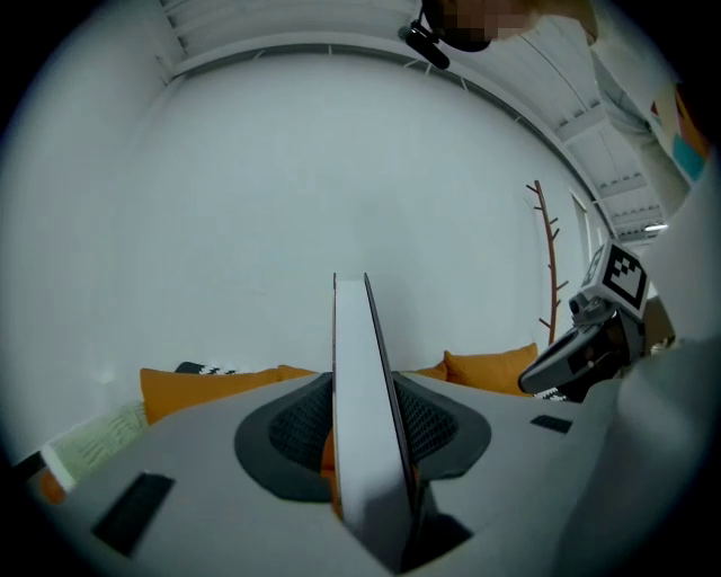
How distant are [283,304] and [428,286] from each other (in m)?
0.559

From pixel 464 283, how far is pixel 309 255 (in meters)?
0.658

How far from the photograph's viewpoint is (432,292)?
661 millimetres

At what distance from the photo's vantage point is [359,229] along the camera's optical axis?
2.063 ft

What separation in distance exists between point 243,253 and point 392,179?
67.5 centimetres

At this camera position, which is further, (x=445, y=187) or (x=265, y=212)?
(x=445, y=187)

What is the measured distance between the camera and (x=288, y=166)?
589 millimetres

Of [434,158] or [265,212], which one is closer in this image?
[265,212]

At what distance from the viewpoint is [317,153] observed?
60.9 centimetres

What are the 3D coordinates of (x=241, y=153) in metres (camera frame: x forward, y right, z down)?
(0.549, -0.532, -0.619)

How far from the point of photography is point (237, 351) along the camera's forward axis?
1.775ft

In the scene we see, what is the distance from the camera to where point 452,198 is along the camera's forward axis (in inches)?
27.66

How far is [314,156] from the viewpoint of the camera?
607 mm

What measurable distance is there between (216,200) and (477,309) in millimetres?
1230

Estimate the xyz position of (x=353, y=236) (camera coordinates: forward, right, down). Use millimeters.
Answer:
(625, -27, -209)

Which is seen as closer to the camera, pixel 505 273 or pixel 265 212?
pixel 265 212

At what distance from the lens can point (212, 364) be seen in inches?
20.36
